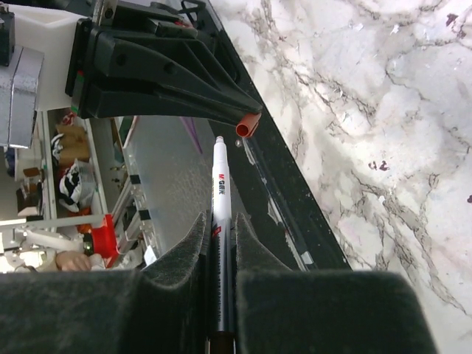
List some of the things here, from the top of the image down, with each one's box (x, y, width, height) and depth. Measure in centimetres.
1. cardboard box: [56, 125, 34, 42]; 224.5 cm
2. clear plastic bag: [59, 159, 37, 53]; 206.6 cm

